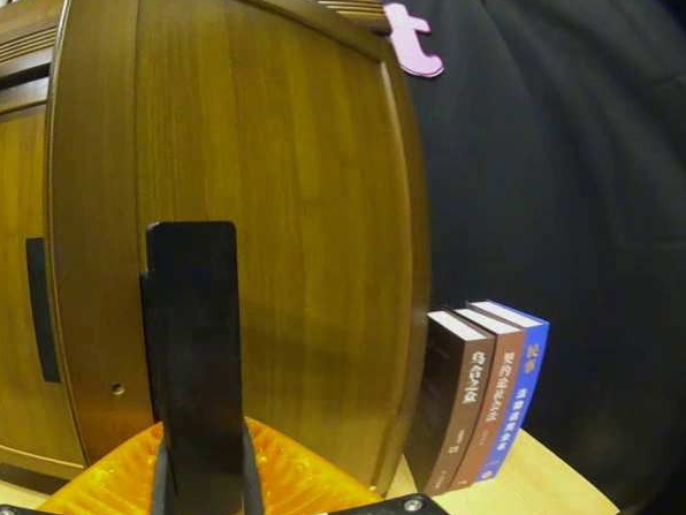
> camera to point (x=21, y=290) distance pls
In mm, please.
Seen from the camera, point (x=21, y=290) lies at a depth of 251 millimetres.
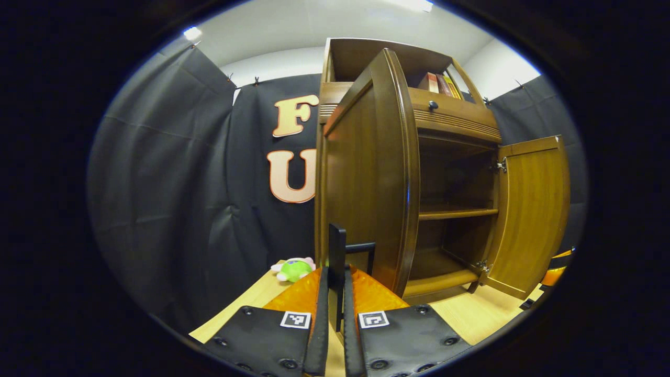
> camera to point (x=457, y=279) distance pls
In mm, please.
Seen from the camera, point (x=457, y=279) lies at a depth of 384 millimetres.
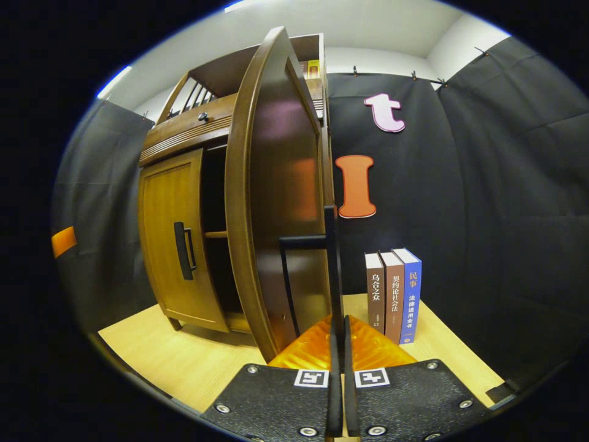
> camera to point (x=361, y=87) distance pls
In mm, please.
Seen from the camera, point (x=361, y=87) lies at a depth of 800 millimetres.
